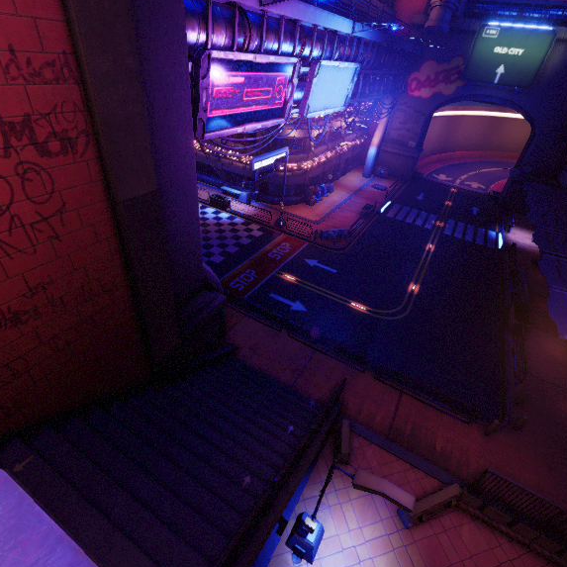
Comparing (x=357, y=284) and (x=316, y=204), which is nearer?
(x=357, y=284)

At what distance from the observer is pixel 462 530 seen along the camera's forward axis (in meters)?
11.9

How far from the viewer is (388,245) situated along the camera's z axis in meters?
29.6

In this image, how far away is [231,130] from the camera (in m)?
13.9

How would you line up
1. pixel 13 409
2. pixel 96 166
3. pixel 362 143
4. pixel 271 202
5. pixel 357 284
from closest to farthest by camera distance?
pixel 96 166 < pixel 13 409 < pixel 357 284 < pixel 271 202 < pixel 362 143

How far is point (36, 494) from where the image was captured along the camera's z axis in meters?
7.33

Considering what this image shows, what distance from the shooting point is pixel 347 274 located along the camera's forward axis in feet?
82.5

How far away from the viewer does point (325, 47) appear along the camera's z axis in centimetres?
1828

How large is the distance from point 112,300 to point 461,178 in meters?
55.7

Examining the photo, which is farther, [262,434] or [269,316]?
[269,316]

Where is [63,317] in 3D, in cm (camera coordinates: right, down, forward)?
(-557, 84, 827)

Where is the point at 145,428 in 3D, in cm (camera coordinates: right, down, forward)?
(-427, 453, 1015)

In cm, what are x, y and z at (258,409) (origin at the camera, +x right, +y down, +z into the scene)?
(-100, 522, 1337)

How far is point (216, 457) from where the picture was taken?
9.98 m

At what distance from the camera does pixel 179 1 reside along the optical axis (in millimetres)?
8523

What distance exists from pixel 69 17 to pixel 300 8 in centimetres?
1298

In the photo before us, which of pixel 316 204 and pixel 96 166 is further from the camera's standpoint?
pixel 316 204

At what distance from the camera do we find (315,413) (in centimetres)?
1464

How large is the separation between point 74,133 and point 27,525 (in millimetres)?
7153

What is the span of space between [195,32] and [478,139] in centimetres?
6836

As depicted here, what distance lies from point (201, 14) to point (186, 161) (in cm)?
522

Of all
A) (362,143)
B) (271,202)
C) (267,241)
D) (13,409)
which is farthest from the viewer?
(362,143)

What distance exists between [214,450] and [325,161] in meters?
34.3
